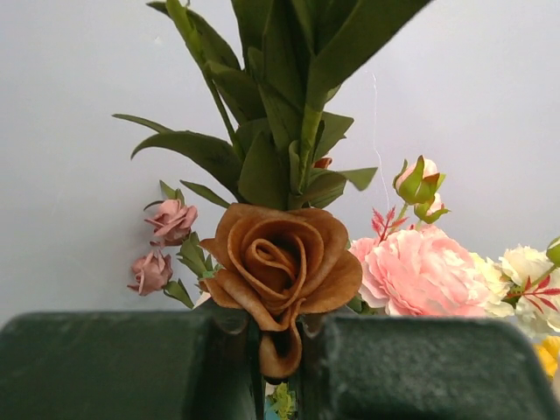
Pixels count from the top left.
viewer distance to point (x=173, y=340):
0.04 meters
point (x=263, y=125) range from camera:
0.10 meters
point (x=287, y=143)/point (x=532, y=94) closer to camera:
point (x=287, y=143)
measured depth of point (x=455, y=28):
0.42 meters
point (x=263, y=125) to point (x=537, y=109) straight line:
0.45 meters
